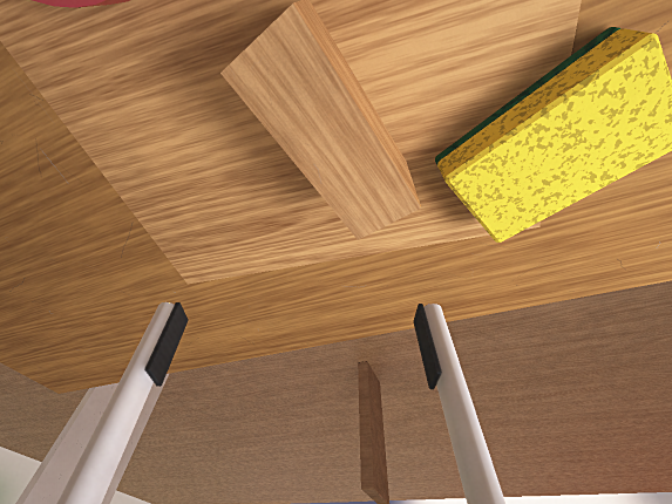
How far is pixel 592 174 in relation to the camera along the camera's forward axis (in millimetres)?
163

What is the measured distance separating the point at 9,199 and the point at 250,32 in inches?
8.42

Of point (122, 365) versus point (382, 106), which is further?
point (122, 365)

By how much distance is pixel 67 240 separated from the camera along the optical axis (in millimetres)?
240

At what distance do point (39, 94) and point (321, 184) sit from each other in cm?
17.2

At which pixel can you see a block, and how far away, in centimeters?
(324, 120), 12.6 centimeters

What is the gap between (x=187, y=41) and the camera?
0.151m

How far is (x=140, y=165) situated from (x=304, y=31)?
5.76 inches

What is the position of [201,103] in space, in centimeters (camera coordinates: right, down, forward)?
(-7.5, -8.2, 17.0)

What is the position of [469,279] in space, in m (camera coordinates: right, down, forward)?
(0.104, 0.021, 0.254)

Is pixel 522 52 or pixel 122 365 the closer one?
pixel 522 52

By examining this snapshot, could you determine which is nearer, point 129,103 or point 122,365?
point 129,103

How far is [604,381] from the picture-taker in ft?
6.216

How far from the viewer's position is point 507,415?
87.70 inches

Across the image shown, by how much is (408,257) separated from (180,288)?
0.640ft

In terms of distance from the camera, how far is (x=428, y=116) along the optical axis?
173mm

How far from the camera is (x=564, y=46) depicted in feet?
0.494

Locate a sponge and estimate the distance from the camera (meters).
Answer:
(568, 134), 0.150 meters

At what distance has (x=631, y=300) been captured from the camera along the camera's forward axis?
144.8 cm
